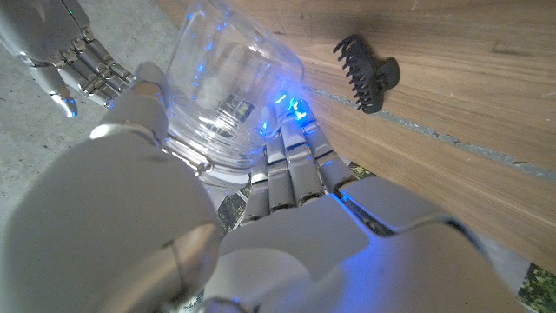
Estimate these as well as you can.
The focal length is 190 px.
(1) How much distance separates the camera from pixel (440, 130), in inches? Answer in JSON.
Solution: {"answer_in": 10.6}
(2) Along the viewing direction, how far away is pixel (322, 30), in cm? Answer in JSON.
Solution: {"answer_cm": 27.5}
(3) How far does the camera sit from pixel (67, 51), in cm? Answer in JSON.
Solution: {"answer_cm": 27.6}
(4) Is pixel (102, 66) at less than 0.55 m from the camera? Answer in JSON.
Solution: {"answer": true}
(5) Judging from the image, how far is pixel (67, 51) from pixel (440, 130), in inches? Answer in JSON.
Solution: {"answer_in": 21.0}
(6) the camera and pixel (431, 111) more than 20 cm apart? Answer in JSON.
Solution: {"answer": true}
